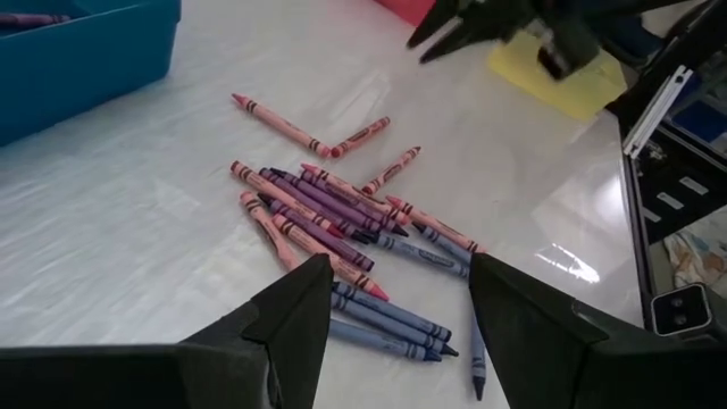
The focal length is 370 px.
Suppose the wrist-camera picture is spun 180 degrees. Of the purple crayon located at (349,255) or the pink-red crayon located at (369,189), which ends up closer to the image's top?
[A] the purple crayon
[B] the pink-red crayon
A
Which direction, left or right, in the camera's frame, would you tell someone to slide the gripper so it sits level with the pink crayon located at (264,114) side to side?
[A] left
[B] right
A
